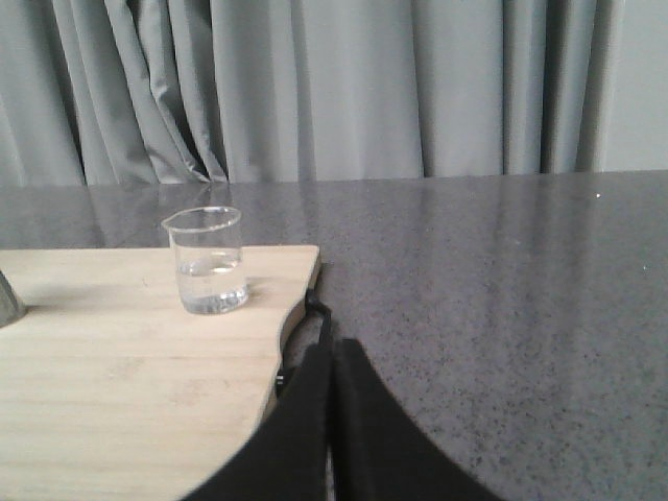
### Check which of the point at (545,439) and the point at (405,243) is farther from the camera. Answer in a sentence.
As for the point at (545,439) and the point at (405,243), the farther away is the point at (405,243).

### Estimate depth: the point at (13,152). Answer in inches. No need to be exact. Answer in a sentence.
The z-distance from the camera to the point at (13,152) is 31 inches.

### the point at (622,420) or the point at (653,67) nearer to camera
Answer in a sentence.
In the depth comparison of the point at (622,420) and the point at (653,67), the closer one is the point at (622,420).

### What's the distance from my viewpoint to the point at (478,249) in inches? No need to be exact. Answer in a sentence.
The point at (478,249) appears at a camera distance of 18 inches.

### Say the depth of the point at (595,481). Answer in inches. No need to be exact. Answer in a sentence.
Seen from the camera, the point at (595,481) lies at a depth of 8 inches.

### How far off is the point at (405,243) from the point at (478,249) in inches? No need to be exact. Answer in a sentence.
distance from the point at (478,249) to the point at (405,243) is roughly 3 inches

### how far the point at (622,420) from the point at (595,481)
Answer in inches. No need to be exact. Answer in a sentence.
distance from the point at (622,420) to the point at (595,481) is roughly 2 inches

